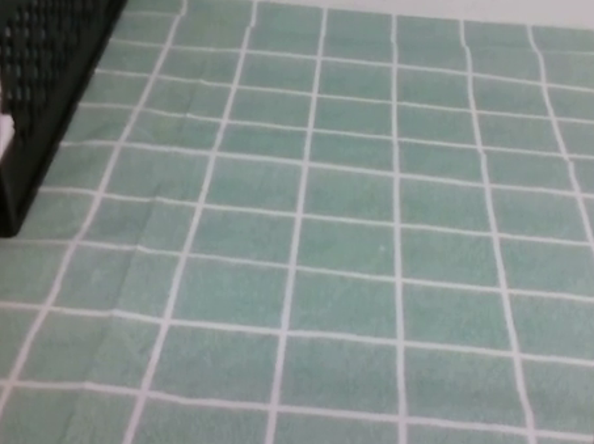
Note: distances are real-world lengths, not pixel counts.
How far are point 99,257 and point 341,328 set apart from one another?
106mm

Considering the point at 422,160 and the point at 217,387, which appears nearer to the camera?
the point at 217,387

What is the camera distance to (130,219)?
1.170 feet

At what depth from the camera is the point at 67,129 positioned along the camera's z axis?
1.342 ft

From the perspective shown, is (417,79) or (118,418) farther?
(417,79)

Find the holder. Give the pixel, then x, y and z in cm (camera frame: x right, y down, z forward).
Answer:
[50,7], at (-11.2, -9.8, 37.4)

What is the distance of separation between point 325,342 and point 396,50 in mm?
253

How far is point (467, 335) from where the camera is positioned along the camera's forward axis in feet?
1.042

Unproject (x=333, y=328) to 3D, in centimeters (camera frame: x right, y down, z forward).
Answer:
(1.5, 4.3, 31.5)

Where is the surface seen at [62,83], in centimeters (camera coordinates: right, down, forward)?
(-11.7, -6.9, 40.7)

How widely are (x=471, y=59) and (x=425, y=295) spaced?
22.0cm

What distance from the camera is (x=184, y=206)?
0.368 meters

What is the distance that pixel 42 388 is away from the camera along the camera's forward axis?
0.281 m

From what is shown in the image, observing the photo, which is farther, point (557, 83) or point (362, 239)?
point (557, 83)

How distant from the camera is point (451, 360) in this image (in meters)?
0.306

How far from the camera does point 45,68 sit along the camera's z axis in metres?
0.377

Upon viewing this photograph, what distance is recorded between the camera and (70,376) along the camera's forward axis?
0.937ft

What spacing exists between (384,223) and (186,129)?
12.0 cm
